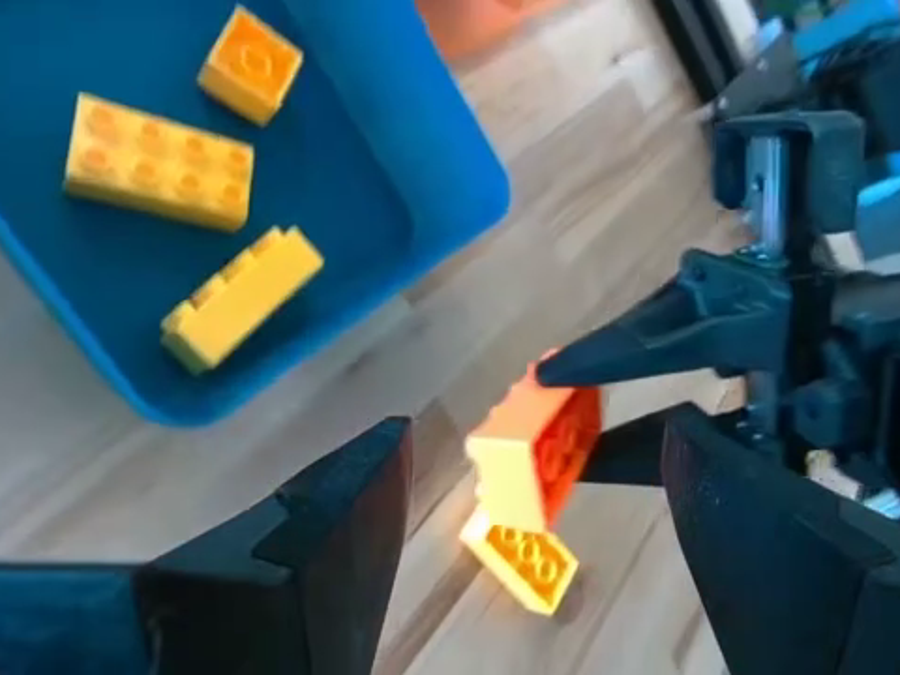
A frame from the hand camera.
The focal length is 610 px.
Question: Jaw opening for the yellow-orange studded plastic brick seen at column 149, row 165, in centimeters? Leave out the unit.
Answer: 3.6

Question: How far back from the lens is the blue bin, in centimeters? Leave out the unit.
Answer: 32.3

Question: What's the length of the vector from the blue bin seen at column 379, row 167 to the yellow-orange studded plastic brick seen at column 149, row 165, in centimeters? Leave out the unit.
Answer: 12.0

